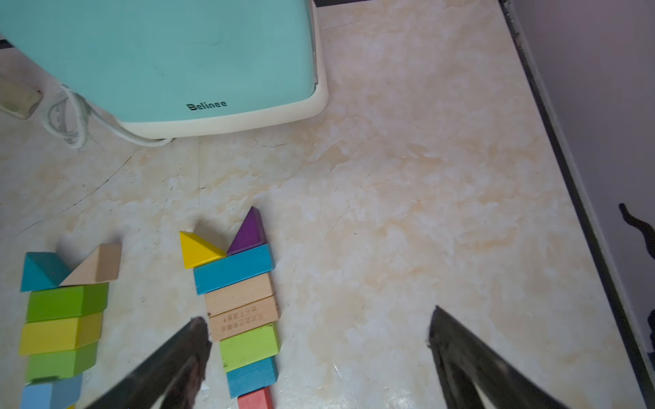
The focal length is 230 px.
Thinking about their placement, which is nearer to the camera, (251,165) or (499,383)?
(499,383)

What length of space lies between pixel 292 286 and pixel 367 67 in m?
0.308

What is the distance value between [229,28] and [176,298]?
0.277 metres

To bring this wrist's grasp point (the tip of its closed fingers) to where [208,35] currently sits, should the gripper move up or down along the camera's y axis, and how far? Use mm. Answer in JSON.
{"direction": "up", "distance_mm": 176}

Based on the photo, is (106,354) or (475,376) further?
(106,354)

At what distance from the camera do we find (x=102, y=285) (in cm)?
27.6

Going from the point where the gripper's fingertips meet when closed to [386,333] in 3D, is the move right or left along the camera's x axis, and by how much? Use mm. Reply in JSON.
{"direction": "right", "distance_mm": 75}

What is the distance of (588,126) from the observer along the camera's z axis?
1.016 ft

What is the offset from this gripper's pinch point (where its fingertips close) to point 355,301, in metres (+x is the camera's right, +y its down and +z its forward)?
(0.040, 0.064, 0.176)

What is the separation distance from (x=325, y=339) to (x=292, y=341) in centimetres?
3.8

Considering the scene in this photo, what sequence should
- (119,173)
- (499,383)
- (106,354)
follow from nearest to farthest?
1. (499,383)
2. (106,354)
3. (119,173)

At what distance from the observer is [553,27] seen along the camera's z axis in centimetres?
33.8

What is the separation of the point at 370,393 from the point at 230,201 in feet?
0.874

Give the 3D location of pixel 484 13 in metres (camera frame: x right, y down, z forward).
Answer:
(0.261, -0.273, 0.362)

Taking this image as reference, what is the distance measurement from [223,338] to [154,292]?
0.350ft

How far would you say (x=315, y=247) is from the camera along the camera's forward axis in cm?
28.6

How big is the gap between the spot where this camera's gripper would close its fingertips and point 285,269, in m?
0.193

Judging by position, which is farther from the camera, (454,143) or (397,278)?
(454,143)

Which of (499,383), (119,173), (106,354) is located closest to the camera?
(499,383)

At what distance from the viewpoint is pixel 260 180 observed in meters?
0.308

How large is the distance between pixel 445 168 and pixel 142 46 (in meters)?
0.346

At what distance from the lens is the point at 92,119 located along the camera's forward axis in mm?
333

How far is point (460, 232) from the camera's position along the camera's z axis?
0.942ft

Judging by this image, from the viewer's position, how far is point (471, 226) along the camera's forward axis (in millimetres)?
289

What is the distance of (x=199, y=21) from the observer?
7.09 inches

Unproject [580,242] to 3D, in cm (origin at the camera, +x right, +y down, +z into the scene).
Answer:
(32.0, 5.2, 28.2)

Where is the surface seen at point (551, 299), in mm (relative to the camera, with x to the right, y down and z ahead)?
(271, 111, 268)
